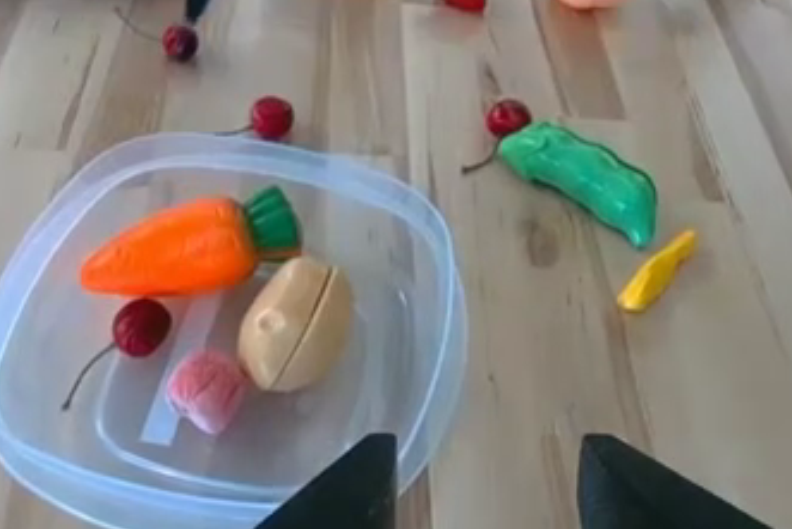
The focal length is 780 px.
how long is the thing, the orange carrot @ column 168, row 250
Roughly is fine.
approximately 0.09 m
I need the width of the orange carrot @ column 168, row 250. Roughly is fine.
approximately 0.04 m
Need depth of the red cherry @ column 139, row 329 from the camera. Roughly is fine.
approximately 0.30 m
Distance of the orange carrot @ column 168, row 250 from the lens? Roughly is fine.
approximately 0.30 m
